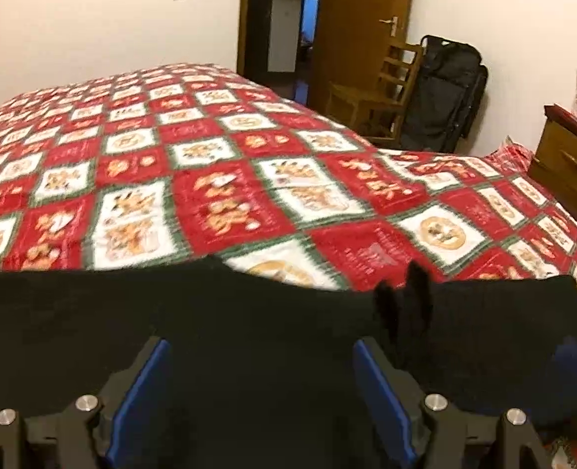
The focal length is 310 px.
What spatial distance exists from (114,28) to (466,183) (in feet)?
6.900

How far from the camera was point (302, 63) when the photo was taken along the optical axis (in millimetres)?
3928

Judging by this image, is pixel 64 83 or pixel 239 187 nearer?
pixel 239 187

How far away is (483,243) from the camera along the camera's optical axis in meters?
0.278

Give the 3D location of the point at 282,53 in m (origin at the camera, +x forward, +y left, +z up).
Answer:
(3.683, 0.025, 2.513)

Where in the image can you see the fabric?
[406, 306]

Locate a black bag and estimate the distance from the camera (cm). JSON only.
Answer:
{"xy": [448, 93], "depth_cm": 143.7}

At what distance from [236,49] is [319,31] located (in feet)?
2.774

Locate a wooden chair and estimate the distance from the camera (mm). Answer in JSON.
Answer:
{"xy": [378, 93], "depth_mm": 1902}

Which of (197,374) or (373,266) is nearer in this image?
(197,374)

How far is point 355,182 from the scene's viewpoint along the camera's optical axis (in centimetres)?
36.7

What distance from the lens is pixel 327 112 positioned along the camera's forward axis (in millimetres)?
1926

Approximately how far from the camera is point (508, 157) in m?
1.090

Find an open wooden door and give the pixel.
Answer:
(361,8)

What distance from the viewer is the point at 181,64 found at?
101.3 centimetres

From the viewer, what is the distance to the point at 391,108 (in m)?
1.733

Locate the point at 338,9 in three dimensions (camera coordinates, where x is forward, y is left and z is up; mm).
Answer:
(1990, -460, 1870)

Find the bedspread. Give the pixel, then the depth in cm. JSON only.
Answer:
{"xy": [219, 202], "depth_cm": 29.8}

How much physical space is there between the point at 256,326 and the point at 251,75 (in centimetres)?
403.6

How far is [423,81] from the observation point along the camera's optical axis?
158.9 cm

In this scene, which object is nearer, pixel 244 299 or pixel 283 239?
pixel 244 299

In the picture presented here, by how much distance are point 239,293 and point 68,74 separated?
207.8cm
